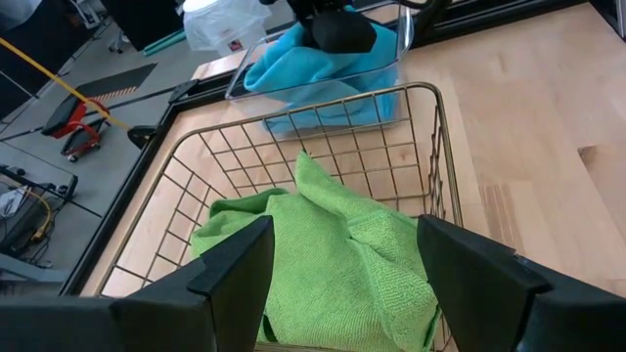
In the pointing direction, the distance still to close between the jaws and the green towel at pixel [333, 264] is 14.5 centimetres.
From the wrist cam's viewpoint, getting the tool on the green towel at pixel [333, 264] means going down.
